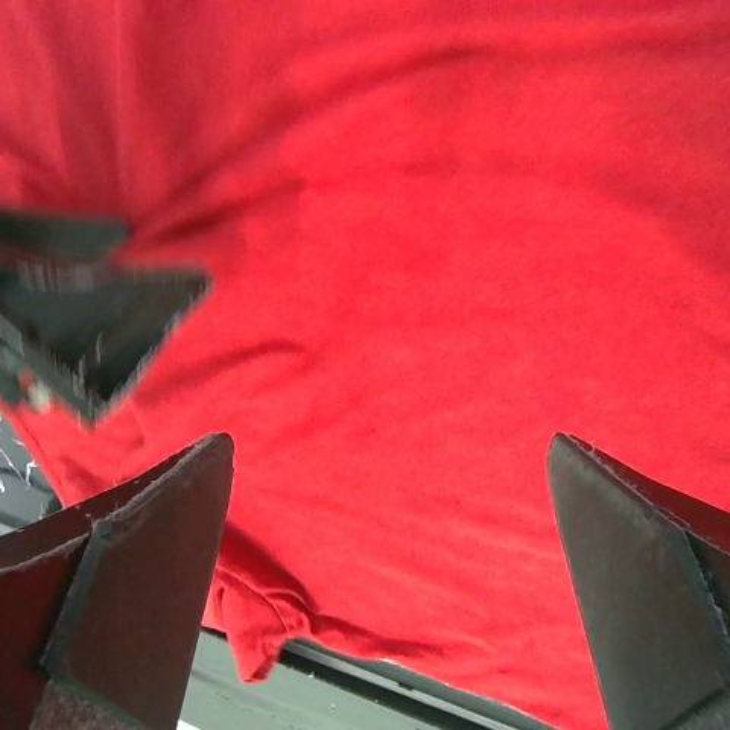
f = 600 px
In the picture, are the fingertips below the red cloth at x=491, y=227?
yes
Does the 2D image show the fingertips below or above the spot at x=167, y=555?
above
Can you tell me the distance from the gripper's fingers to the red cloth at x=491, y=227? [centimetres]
14.5 cm
